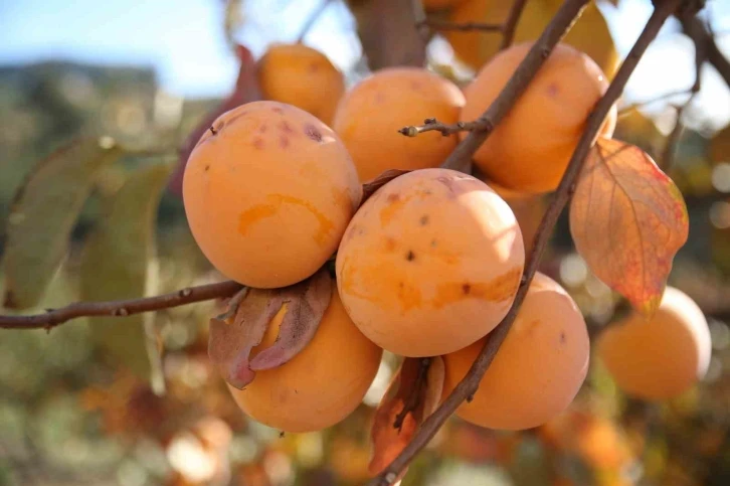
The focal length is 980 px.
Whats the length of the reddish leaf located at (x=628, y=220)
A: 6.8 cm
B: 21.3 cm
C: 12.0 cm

A

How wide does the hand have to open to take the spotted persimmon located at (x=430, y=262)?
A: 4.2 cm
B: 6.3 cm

B

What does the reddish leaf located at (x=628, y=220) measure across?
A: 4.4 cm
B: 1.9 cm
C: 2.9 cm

A

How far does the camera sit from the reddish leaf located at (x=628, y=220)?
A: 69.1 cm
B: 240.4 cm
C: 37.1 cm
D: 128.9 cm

C

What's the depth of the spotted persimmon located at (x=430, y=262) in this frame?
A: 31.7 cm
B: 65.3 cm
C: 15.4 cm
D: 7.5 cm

A

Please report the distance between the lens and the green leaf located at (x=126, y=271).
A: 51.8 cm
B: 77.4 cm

A

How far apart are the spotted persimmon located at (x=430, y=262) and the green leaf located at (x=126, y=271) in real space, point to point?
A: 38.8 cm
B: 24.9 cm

B

